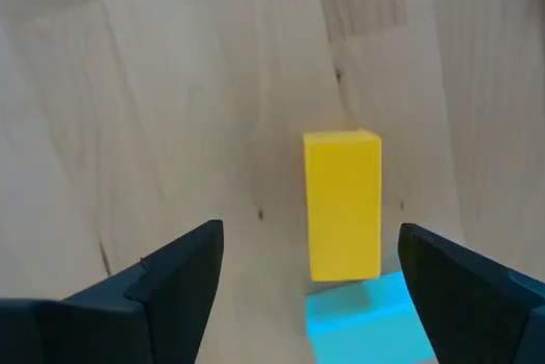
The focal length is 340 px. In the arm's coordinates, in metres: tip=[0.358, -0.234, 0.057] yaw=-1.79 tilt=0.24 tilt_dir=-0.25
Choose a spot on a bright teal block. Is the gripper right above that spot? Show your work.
Bright teal block: pixel (370, 321)
Going straight down, the gripper lands at: (296, 201)
Offset right in the picture ≈ 0.033 m
Offset up in the picture ≈ -0.053 m
Picture right, in the arm's axes = (cos(yaw), sin(yaw)) = (cos(-1.79), sin(-1.79)) = (-0.217, -0.976)
Picture up, in the arm's axes = (-sin(yaw), cos(yaw)) = (0.976, -0.217)
Move = offset right × picture right + offset up × picture up = 0.033 × (-0.217, -0.976) + (-0.053) × (0.976, -0.217) = (-0.059, -0.021) m
Target = tip + move = (0.358, -0.234) + (-0.059, -0.021) = (0.299, -0.255) m
Length of the move = √((-0.059)² + (-0.021)²) = 0.063 m
Lined up (within 0.02 m)? 0.063 ≥ 0.02, so no
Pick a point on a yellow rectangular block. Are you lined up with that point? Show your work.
Yellow rectangular block: pixel (342, 201)
Going straight down, the gripper lands at: (296, 201)
Offset right in the picture ≈ 0.017 m
Offset up in the picture ≈ 0.006 m
Picture right, in the arm's axes = (cos(yaw), sin(yaw)) = (cos(-1.79), sin(-1.79)) = (-0.217, -0.976)
Picture up, in the arm's axes = (-sin(yaw), cos(yaw)) = (0.976, -0.217)
Move = offset right × picture right + offset up × picture up = 0.017 × (-0.217, -0.976) + 0.006 × (0.976, -0.217) = (0.002, -0.018) m
Target = tip + move = (0.358, -0.234) + (0.002, -0.018) = (0.360, -0.252) m
Length of the move = √(0.002² + (-0.018)²) = 0.018 m
Lined up (within 0.02 m)? 0.018 < 0.02, so yes
